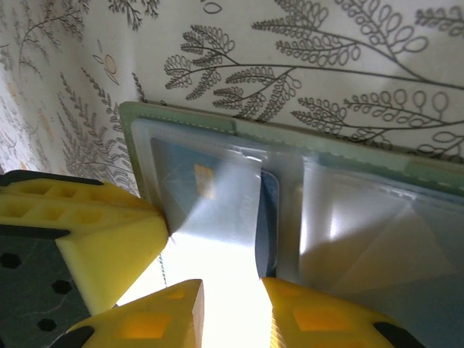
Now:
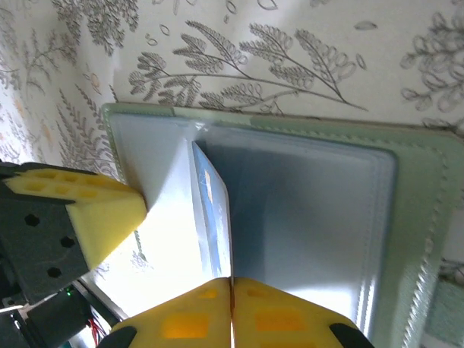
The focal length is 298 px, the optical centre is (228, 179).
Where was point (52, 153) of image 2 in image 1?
[53, 149]
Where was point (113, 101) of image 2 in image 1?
[136, 97]
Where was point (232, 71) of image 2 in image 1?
[382, 65]
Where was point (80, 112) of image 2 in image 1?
[89, 105]
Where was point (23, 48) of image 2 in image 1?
[13, 17]
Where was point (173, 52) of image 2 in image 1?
[253, 25]
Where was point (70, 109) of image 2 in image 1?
[74, 99]
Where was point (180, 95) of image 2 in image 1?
[255, 97]
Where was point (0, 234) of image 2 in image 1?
out of view
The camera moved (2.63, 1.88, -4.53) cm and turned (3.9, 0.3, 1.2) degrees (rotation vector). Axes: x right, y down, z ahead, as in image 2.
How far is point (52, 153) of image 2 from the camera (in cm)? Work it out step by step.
In image 1: (53, 149)
Lens distortion: small
Corrected for the turn = (53, 149) rotated by (-3.9, -0.3, -1.2) degrees = (51, 173)
Shift in y = 173 - 153 = 20 px
Pixels from centre = 173 - 179 = -6 px
Depth = (focal length * move down - pixels from centre * move ahead) / shift = (298 * 1.88 - (-6) * (-4.53)) / 20 = (560.24 - 27.18) / 20 = 533.06 / 20 = 26.7 cm
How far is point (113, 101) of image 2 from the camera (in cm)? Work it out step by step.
In image 1: (136, 97)
Lens distortion: small
Corrected for the turn = (136, 97) rotated by (-3.9, -0.3, -1.2) degrees = (134, 120)
Shift in x = 134 - 113 = 21 px
Pixels from centre = 134 - 228 = -94 px
Depth = (focal length * move right - pixels from centre * move ahead) / shift = (298 * 2.63 - (-94) * (-4.53)) / 21 = (783.74 - 425.82) / 21 = 357.92 / 21 = 17.0 cm
